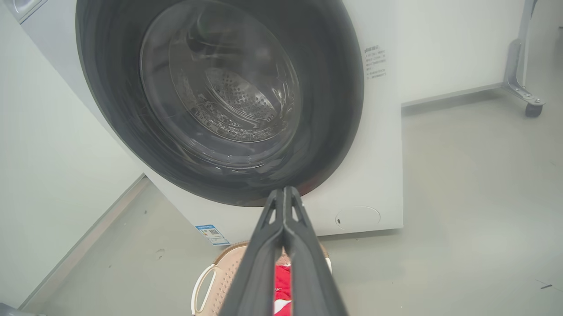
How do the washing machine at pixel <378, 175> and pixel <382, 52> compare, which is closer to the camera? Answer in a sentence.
Of the washing machine at pixel <378, 175> and pixel <382, 52>, the camera is closer to pixel <382, 52>.
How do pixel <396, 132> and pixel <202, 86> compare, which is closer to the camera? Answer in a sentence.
Of pixel <396, 132> and pixel <202, 86>, the camera is closer to pixel <396, 132>.
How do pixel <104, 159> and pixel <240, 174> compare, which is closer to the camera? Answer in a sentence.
Of pixel <104, 159> and pixel <240, 174>, the camera is closer to pixel <240, 174>.
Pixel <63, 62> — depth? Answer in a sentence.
The z-distance from the camera to pixel <63, 62> is 32.4 centimetres.
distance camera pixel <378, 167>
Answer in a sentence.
Pixel <378, 167> has a depth from the camera of 40.1 centimetres.
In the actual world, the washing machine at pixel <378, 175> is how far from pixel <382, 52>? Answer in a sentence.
Measured in 3D, the distance from the washing machine at pixel <378, 175> to pixel <382, 52> is 21.7 centimetres.
